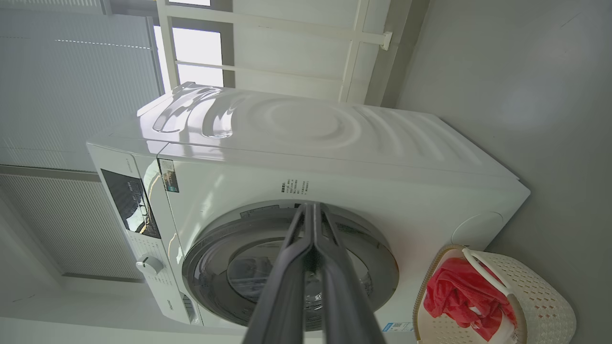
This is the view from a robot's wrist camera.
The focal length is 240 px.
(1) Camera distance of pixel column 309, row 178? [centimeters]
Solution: I'd say 41.0 cm.
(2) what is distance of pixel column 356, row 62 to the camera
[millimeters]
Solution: Its depth is about 1223 mm.
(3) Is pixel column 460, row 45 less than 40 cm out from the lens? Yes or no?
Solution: no
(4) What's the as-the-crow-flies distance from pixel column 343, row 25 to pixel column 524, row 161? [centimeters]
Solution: Straight line: 102.6 cm.
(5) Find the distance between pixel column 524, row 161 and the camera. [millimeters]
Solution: Roughly 481 mm from the viewpoint.
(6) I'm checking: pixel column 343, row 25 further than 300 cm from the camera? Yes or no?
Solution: no
